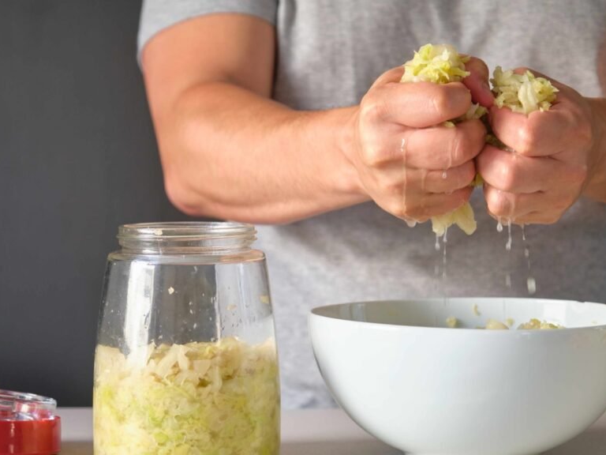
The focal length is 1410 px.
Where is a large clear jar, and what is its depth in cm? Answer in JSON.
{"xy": [186, 344], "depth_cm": 102.3}
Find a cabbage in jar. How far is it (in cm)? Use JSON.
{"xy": [188, 400], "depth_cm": 100.0}
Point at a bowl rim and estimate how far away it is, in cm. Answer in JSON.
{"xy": [467, 329], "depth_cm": 109.0}
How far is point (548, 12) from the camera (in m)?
1.530
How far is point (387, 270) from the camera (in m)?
1.500
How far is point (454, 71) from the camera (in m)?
1.050
